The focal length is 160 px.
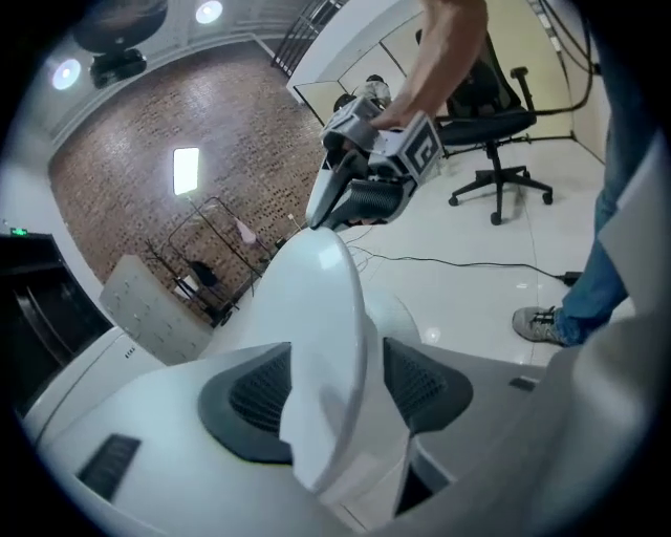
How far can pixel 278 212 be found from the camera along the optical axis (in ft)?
9.376

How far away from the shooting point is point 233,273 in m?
2.474

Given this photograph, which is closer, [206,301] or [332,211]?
[332,211]

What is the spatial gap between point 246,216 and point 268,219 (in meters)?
0.404

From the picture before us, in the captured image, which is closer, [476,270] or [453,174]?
[476,270]

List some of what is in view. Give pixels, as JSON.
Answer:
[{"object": "green lit sign", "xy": [20, 232]}]

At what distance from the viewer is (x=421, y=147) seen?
12.2cm

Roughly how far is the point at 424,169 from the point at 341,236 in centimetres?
161.6

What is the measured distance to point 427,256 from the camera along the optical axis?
80.5cm

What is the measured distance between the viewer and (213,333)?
2.139 m

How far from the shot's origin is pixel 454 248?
722 mm

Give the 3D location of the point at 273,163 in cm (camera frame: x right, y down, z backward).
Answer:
(-125.5, -199.2, -266.8)

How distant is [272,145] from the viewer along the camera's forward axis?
8.512 ft

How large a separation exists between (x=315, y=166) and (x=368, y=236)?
9.094 feet

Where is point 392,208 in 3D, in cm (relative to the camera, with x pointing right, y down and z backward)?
(6.3, -6.5, -17.0)

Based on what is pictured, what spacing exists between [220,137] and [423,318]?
3819mm

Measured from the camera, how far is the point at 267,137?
8.253 ft

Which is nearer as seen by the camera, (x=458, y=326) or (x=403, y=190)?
(x=403, y=190)
